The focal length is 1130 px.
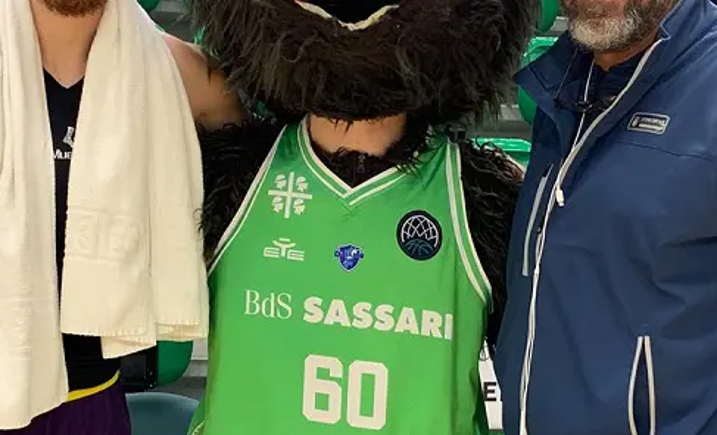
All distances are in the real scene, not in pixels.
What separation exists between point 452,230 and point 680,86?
1.26 feet

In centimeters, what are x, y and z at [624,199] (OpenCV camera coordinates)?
(33, -2, 140)

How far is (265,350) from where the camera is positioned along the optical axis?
1.61m

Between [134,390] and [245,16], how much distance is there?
159cm

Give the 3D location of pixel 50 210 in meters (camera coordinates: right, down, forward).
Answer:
(-0.43, -0.01, 1.58)

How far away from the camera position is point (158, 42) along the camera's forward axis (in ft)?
5.61

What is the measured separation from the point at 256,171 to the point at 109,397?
401 millimetres

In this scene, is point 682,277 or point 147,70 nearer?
point 682,277

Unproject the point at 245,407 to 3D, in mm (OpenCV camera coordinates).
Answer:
(-162, 271, 1621)

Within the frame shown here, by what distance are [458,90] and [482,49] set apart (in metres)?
0.07

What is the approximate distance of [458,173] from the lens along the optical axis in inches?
65.0

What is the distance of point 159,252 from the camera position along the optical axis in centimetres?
159

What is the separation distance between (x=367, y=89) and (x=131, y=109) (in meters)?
0.34

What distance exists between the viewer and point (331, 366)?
1591mm

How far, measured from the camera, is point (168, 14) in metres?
5.13

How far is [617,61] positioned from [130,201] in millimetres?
699

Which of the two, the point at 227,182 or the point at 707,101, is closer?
the point at 707,101

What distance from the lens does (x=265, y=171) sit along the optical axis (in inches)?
65.6

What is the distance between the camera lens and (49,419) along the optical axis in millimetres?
1618

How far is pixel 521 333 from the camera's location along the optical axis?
1496mm
